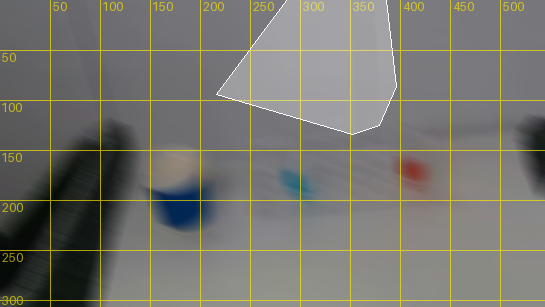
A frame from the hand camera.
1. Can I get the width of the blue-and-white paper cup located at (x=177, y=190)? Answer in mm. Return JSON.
{"estimate_mm": 66}
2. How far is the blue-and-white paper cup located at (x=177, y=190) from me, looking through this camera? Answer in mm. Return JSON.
{"estimate_mm": 606}
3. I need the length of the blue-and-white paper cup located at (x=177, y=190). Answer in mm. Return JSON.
{"estimate_mm": 109}
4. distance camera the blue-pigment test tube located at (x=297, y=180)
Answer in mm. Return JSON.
{"estimate_mm": 652}
